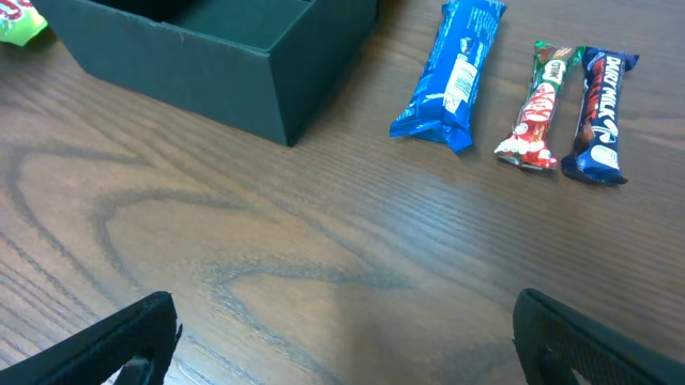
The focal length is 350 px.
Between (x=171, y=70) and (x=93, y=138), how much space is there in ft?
0.28

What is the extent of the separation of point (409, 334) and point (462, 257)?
0.06 m

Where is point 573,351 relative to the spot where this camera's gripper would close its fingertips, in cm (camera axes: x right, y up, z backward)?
(4.7, 0.2, 2.5)

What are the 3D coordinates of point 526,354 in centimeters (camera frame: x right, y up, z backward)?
(4.8, -4.2, -8.8)

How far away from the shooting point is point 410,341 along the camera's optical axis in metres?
0.18

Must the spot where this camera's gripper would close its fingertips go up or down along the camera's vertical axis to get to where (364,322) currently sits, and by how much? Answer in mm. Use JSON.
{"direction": "down", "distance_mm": 36}

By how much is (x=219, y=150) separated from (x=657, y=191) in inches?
11.78

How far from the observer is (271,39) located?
0.32m

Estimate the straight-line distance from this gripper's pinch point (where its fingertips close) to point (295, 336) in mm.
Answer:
100

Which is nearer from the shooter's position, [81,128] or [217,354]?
[217,354]

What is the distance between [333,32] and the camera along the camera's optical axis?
0.26 meters

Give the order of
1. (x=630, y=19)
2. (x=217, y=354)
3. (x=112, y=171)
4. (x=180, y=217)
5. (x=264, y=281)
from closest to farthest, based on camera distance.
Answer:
(x=217, y=354), (x=264, y=281), (x=180, y=217), (x=112, y=171), (x=630, y=19)

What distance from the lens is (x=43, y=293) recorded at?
0.20m

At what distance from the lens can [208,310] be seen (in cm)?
19.1

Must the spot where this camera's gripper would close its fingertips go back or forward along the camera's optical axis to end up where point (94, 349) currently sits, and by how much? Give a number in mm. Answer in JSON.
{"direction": "back", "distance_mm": 28}

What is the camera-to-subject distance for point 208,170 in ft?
0.80

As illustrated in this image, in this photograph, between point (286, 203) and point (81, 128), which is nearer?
point (286, 203)

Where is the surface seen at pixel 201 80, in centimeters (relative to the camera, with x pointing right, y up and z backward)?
(-9.4, 7.5, -23.5)

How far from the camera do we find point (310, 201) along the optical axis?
8.95 inches

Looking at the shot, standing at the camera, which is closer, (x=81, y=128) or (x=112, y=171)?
(x=112, y=171)

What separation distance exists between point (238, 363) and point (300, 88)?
175 mm

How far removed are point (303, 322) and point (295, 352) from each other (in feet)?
0.05

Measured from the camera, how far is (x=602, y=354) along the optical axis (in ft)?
0.21

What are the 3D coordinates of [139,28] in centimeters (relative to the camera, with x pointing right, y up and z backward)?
(-12.5, 10.2, -21.5)

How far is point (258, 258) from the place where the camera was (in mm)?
207

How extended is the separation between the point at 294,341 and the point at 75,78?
0.29 metres

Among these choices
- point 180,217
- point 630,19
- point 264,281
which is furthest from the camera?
point 630,19
